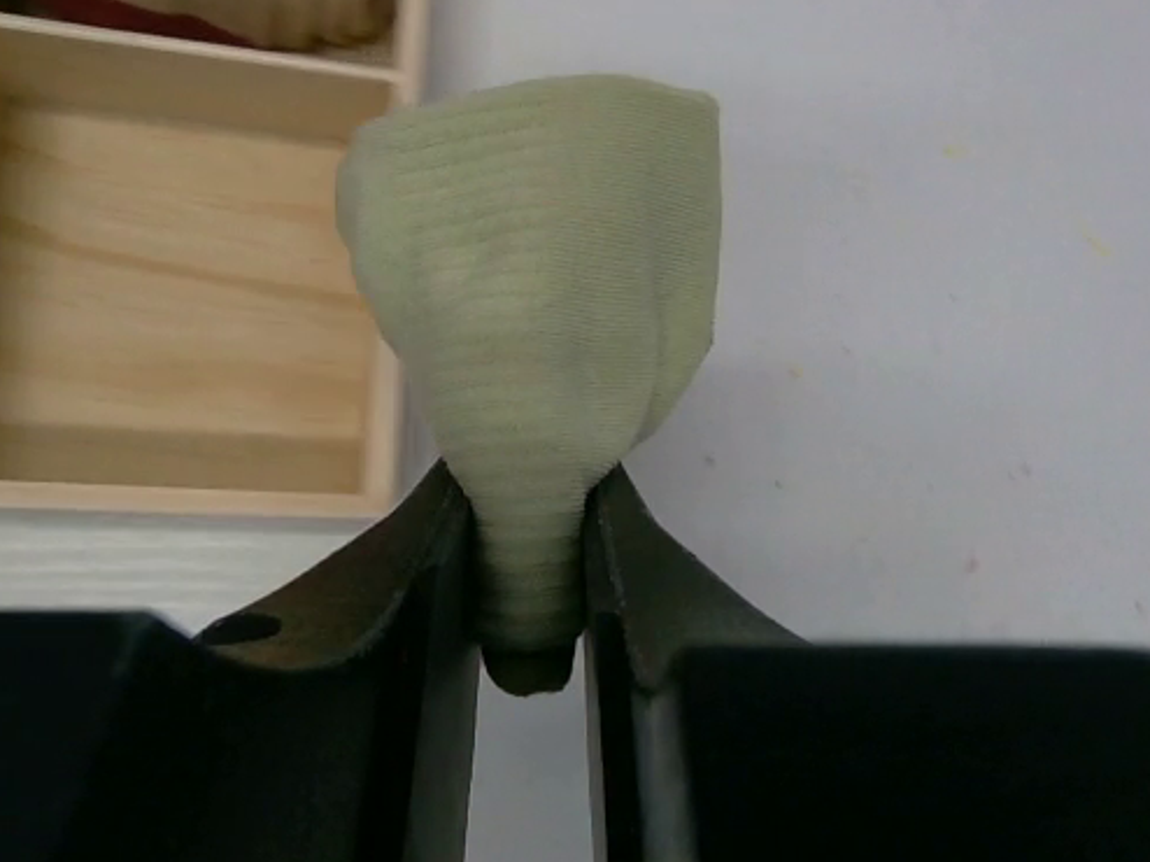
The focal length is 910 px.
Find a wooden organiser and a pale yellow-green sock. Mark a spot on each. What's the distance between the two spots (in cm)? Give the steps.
Wooden organiser: pixel (122, 324), depth ≈ 25.0 cm
Pale yellow-green sock: pixel (529, 227), depth ≈ 11.5 cm
Gap in the image plane ≈ 12.0 cm
Depth gap = 25.0 − 11.5 = 13.5 cm
Distance = √(gap in the image plane² + depth gap²) = √(12.0² + 13.5²) = 18.1 cm
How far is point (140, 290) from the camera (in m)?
0.25
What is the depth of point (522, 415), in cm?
11.7
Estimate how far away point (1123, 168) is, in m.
0.36
